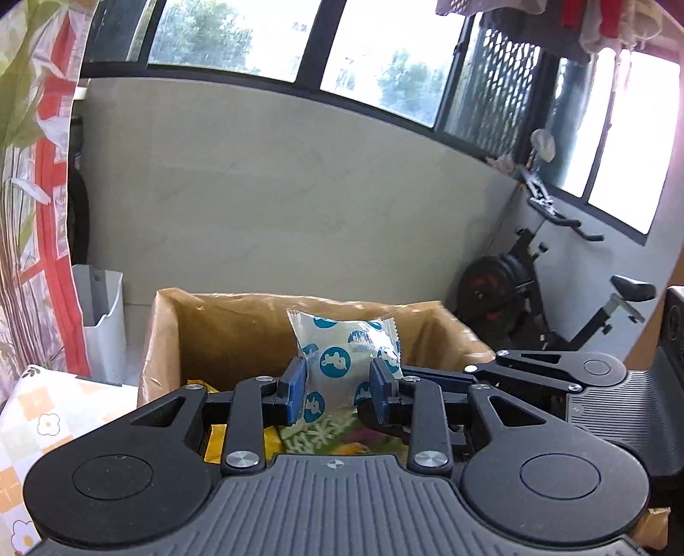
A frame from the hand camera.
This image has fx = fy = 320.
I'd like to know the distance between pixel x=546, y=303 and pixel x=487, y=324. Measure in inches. I get 14.8in.
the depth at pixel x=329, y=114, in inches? Looks like 46.5in.
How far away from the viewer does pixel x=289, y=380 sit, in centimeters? 11.3cm, roughly.
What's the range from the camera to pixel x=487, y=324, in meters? It's about 1.601m away.
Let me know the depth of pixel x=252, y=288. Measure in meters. Somewhere near 1.461m.
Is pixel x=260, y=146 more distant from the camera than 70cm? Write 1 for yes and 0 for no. 1
